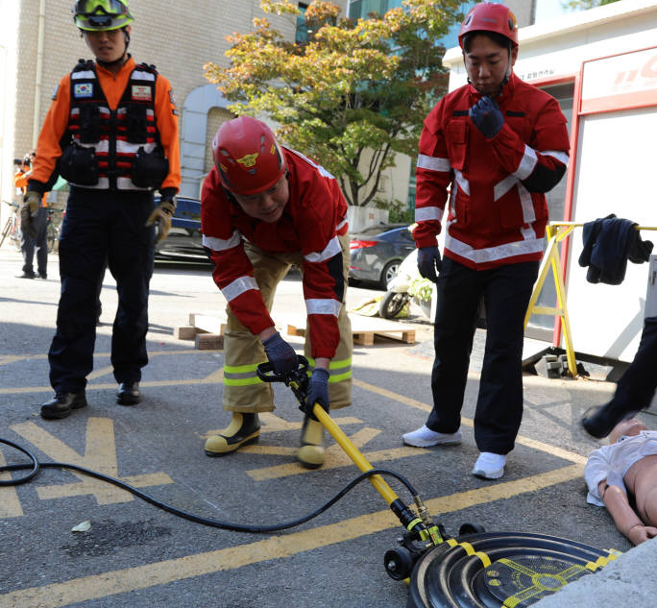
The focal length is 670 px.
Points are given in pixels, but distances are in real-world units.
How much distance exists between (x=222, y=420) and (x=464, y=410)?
69.6 inches

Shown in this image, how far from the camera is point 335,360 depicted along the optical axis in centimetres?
328

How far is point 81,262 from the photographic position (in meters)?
3.76

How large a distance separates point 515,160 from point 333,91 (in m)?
14.5

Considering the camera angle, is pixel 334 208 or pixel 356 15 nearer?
pixel 334 208

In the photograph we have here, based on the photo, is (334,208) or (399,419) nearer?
(334,208)

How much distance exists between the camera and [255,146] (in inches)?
97.2

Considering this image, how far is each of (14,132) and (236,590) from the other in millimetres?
19426

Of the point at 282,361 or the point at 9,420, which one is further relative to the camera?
the point at 9,420

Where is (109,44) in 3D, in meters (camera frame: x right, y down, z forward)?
(-1.20, -1.42, 3.66)

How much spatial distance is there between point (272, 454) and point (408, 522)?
4.28ft

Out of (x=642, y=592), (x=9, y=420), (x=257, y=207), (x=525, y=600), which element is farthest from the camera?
(x=9, y=420)

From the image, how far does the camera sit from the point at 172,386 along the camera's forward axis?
4550 mm

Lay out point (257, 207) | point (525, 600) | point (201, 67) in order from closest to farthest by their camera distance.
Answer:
point (525, 600) < point (257, 207) < point (201, 67)

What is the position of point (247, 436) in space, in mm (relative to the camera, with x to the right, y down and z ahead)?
(-418, 683, 3428)

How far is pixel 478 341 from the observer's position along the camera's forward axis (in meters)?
6.38

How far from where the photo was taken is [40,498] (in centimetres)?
266

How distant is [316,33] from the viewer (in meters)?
17.7

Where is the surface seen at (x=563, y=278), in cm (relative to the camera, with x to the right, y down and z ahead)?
(226, -25, 641)

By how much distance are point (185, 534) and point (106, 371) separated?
270 cm

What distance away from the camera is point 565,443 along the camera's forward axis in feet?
13.2

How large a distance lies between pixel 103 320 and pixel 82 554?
5077mm

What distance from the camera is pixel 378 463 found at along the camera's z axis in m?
3.37
